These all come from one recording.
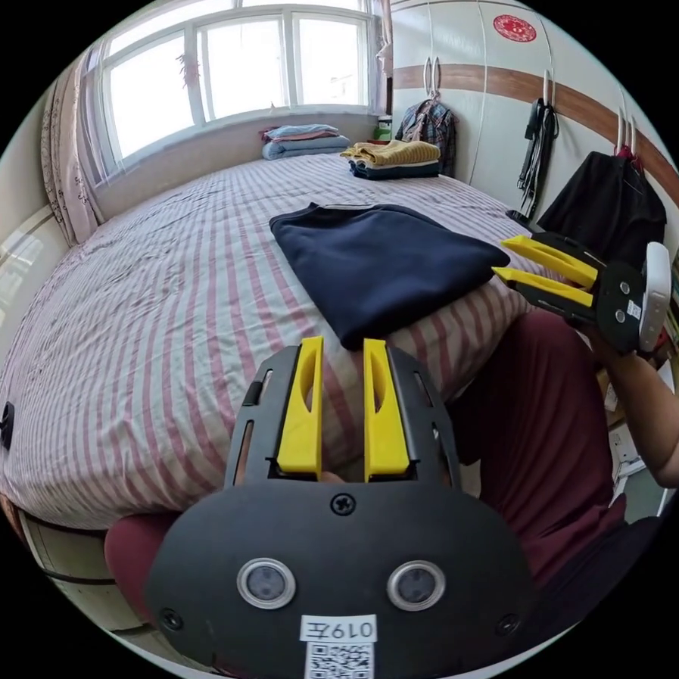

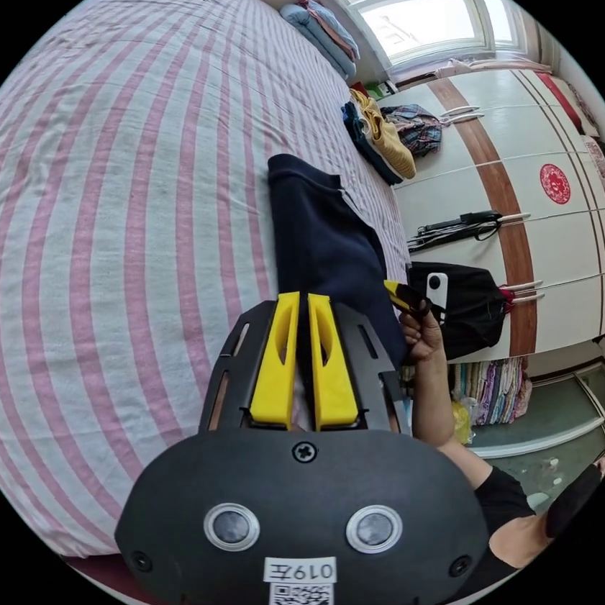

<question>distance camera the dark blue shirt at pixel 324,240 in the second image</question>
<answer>Roughly 0.246 m</answer>
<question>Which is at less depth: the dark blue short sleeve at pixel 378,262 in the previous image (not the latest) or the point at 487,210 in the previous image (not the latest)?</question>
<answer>The dark blue short sleeve at pixel 378,262 in the previous image (not the latest)</answer>
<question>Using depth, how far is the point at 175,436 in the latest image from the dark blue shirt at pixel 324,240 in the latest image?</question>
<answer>Roughly 0.252 m</answer>
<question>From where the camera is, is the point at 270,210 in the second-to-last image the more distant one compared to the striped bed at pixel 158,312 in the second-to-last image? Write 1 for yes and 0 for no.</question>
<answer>1</answer>
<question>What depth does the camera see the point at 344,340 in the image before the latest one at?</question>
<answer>Roughly 0.223 m</answer>
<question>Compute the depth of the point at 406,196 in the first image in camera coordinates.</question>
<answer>Roughly 0.579 m</answer>
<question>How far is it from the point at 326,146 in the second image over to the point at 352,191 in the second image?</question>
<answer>Roughly 0.129 m</answer>
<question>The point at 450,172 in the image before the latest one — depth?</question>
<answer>Roughly 1.257 m</answer>
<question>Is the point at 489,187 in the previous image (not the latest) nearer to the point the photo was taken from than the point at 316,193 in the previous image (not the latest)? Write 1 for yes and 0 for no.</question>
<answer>0</answer>
